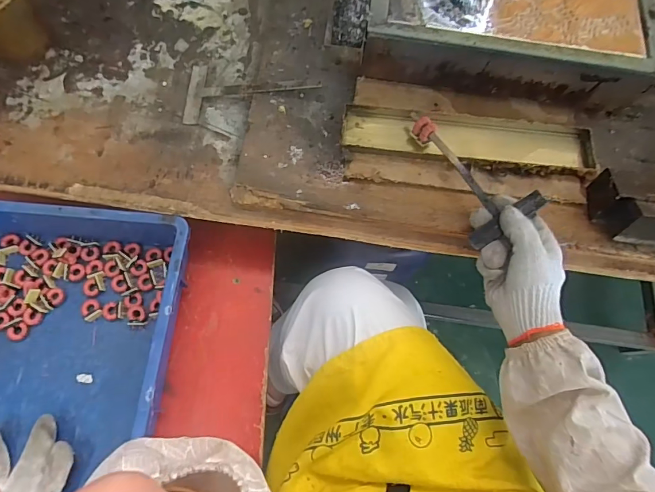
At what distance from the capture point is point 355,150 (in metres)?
0.483

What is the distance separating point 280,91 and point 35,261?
0.384 metres

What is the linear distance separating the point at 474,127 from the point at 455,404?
1.089 ft

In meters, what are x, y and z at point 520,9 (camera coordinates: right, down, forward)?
(0.222, -0.273, 0.476)

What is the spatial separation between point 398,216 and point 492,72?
0.203m

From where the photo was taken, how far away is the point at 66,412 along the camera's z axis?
471 mm

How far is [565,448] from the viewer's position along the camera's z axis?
369mm

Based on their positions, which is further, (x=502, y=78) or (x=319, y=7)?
(x=319, y=7)

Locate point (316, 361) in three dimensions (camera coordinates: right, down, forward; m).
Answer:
(-0.012, 0.129, 0.462)

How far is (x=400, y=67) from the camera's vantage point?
0.495 m

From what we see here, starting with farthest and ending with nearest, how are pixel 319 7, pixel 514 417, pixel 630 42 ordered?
pixel 319 7 → pixel 630 42 → pixel 514 417

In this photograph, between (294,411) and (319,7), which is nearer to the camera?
(294,411)

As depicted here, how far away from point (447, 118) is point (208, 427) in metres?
0.472

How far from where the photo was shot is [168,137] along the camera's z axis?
513 millimetres

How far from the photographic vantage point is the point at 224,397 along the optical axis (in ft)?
1.622

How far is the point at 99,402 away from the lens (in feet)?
1.570

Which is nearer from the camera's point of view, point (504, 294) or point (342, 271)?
point (504, 294)

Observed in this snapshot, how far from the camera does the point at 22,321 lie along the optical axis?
1.625ft

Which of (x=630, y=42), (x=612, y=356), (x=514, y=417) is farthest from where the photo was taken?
(x=612, y=356)

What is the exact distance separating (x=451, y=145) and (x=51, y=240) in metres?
0.545

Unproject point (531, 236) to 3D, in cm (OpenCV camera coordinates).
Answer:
(20.3, -1.0, 41.3)

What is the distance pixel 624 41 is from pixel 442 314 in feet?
2.338

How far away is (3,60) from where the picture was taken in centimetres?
53.5
